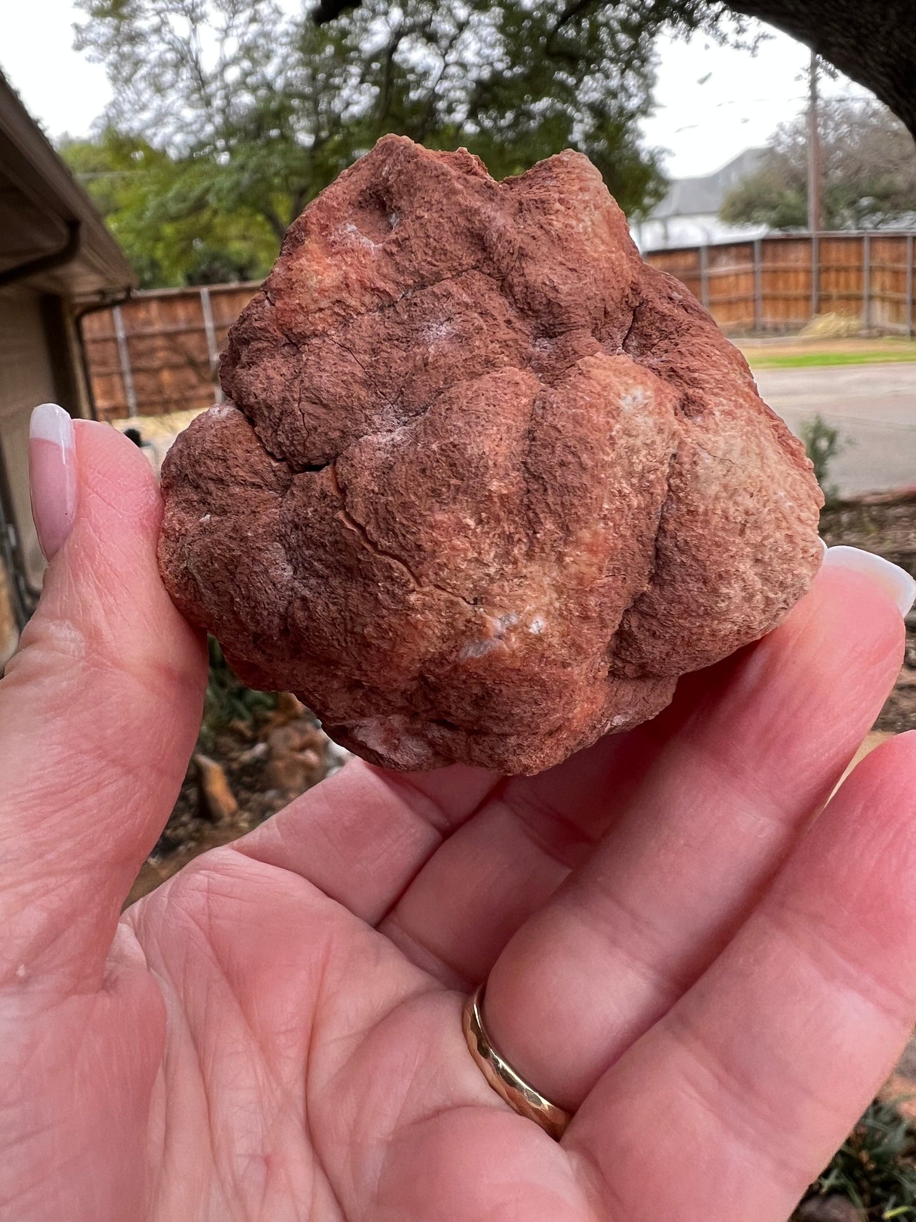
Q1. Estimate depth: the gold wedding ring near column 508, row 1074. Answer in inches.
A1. Approximately 6.0 inches.

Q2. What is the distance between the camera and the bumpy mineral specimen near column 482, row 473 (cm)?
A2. Approximately 13.8 centimetres.

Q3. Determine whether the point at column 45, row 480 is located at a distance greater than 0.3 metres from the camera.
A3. No.

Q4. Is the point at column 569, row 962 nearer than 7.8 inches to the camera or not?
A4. Yes.

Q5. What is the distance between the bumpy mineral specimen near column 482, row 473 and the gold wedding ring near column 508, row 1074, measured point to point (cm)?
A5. Approximately 7.2 centimetres.

